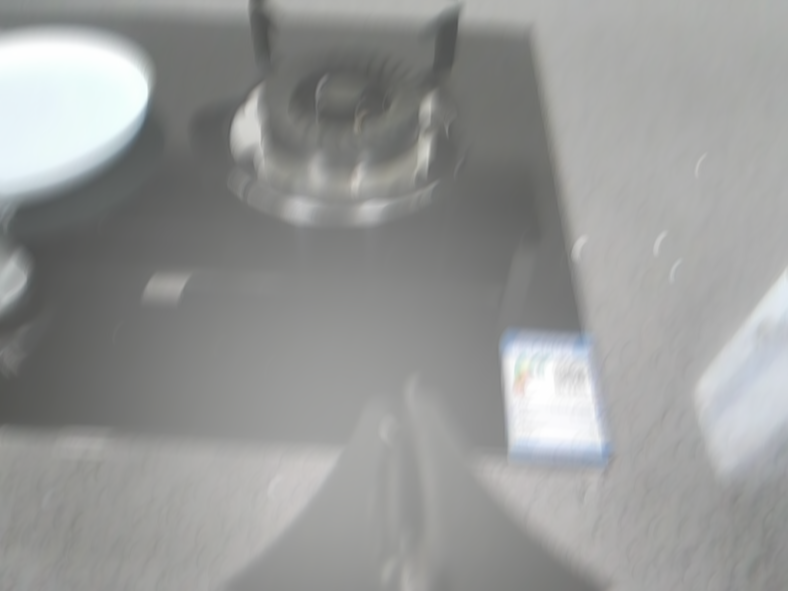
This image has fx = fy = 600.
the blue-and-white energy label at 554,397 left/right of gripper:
right
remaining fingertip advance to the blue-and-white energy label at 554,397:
16 centimetres
